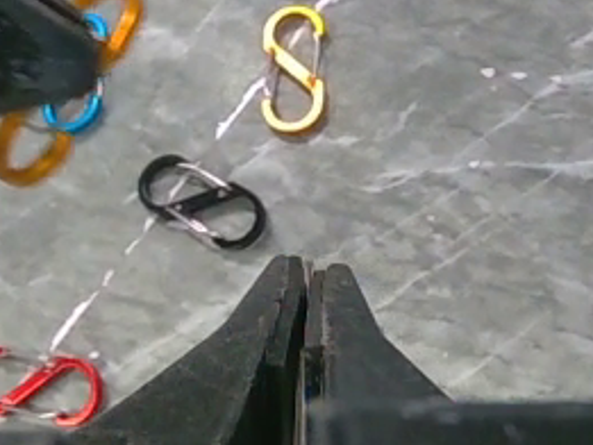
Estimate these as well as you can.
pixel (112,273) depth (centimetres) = 31.9
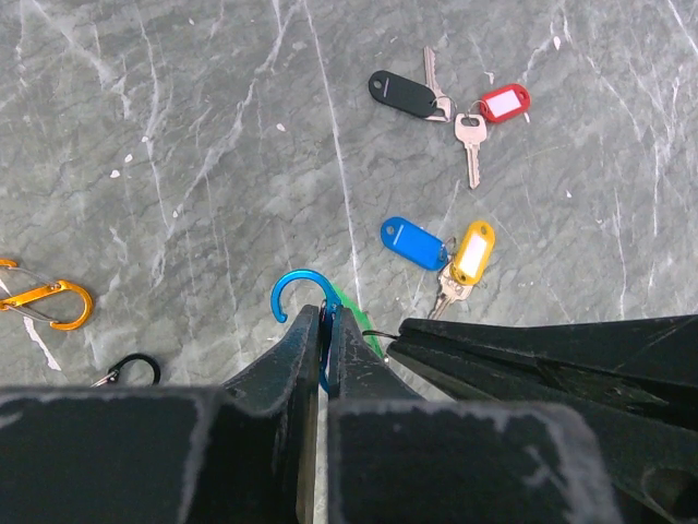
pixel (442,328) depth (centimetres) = 12.7
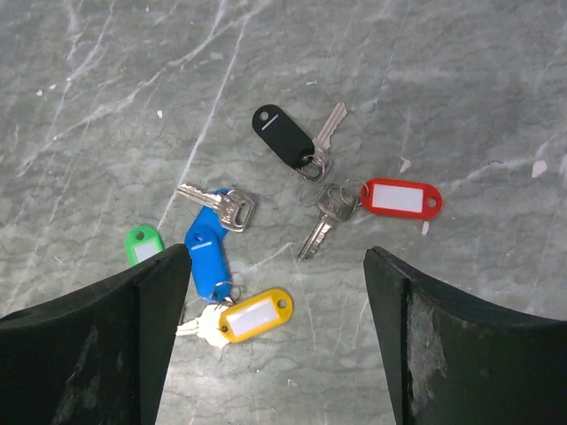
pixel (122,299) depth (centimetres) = 9.1
